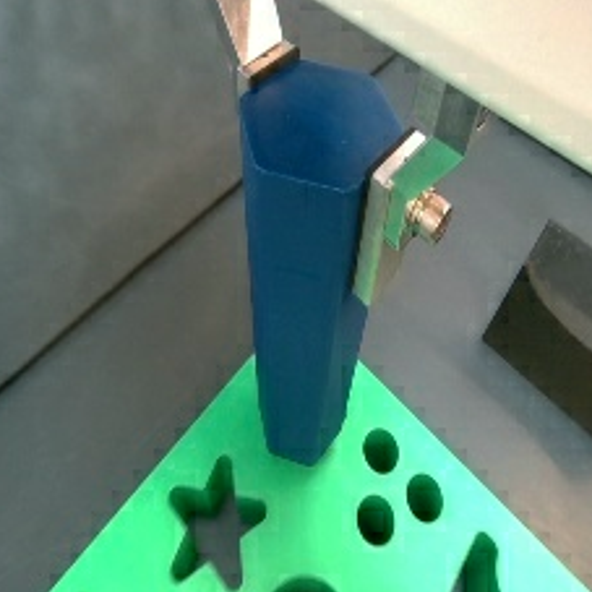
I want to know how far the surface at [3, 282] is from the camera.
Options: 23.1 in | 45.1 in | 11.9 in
11.9 in
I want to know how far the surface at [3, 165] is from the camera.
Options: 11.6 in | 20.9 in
11.6 in
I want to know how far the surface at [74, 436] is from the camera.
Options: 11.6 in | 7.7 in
11.6 in
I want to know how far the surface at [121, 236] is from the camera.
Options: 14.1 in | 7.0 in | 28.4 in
14.1 in
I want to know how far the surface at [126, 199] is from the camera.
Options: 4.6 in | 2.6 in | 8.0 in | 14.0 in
14.0 in
